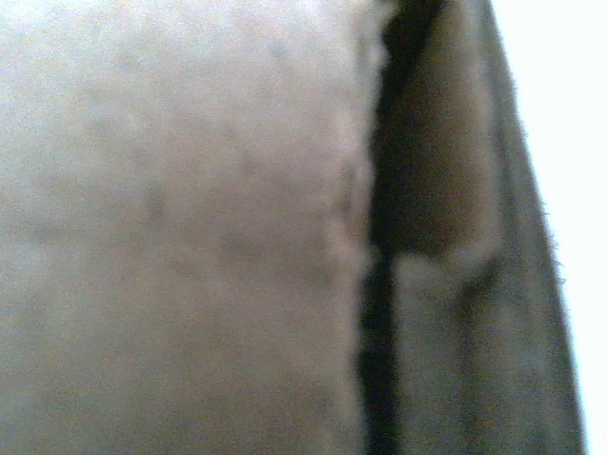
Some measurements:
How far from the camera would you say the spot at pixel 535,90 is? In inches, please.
7.9
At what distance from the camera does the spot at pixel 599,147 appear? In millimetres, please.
195
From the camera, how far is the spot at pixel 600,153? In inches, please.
7.6
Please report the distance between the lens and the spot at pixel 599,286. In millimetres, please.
177
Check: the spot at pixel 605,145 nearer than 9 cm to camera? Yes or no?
No.
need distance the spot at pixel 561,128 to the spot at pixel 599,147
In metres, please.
0.022
